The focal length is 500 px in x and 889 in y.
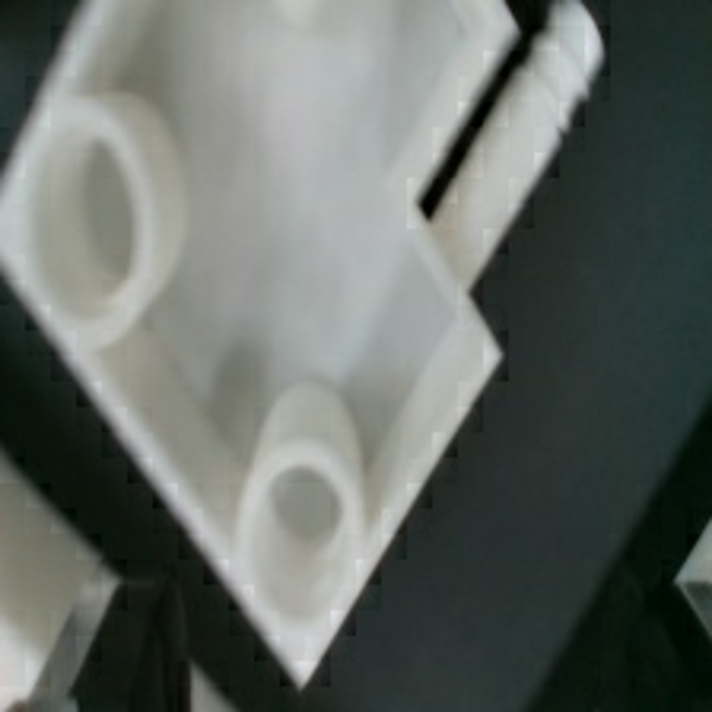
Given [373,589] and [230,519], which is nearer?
[230,519]

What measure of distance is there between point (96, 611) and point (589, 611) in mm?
153

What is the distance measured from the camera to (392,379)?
0.152 meters

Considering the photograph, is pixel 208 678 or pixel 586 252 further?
pixel 208 678

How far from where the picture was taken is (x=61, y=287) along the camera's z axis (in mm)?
124

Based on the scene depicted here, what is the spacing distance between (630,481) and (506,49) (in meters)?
0.088

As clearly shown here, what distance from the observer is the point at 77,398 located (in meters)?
0.153

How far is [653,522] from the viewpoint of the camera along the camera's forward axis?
0.540ft

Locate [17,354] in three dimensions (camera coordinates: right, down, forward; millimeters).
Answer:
(-102, 1, 150)

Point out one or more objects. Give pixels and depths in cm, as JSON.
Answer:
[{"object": "seat", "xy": [255, 319], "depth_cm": 14.9}]

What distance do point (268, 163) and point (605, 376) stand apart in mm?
108

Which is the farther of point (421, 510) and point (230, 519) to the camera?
point (421, 510)

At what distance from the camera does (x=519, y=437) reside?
15.8cm

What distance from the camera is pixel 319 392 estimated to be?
0.488 ft

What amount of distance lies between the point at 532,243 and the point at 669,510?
7.0cm

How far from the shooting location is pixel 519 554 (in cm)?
16.5

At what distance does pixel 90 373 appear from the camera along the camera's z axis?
0.400ft

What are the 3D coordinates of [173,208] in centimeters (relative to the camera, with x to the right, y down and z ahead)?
(-4.9, -2.1, 13.1)
